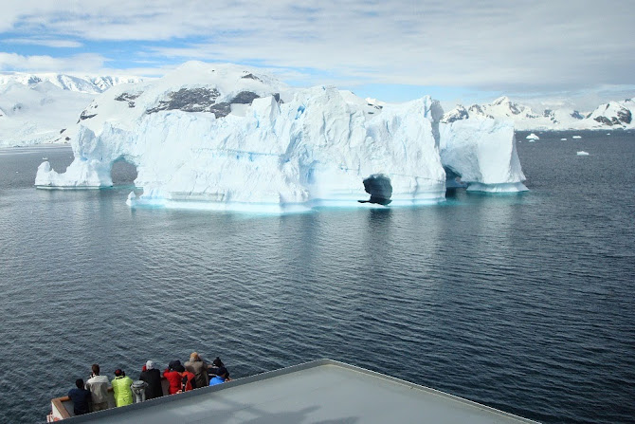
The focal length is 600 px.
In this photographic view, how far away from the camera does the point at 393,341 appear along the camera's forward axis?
20.9 meters

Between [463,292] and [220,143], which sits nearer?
[463,292]

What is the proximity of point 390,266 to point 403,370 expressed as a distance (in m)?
12.4

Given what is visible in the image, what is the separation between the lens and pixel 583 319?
22.4 metres

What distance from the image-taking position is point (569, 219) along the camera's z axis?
4091cm

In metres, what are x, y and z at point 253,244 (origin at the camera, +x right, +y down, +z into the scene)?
(-3.87, 1.95, 36.19)

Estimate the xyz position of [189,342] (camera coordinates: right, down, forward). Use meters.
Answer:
(-4.56, 4.65, 21.25)

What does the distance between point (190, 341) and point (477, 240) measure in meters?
20.5

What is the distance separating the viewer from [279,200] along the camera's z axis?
4572 cm

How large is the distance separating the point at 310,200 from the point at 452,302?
24.9m

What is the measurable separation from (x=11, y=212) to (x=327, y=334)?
37.8 meters

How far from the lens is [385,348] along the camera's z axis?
20.4m

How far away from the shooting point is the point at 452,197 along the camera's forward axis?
53812mm

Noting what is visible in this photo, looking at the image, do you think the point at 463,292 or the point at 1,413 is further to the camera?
the point at 463,292

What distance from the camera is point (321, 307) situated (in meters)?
24.6

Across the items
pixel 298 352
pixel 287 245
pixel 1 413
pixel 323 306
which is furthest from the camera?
pixel 287 245

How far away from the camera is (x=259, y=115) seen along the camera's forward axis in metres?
50.8

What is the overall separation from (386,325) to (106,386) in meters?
12.5

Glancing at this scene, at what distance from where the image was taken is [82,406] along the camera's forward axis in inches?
461

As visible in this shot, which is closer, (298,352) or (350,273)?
(298,352)

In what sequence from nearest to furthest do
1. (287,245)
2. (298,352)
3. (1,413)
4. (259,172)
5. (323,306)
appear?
(1,413)
(298,352)
(323,306)
(287,245)
(259,172)

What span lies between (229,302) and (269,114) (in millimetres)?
27160

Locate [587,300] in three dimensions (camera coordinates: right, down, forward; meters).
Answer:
(11.00, 3.60, 24.41)
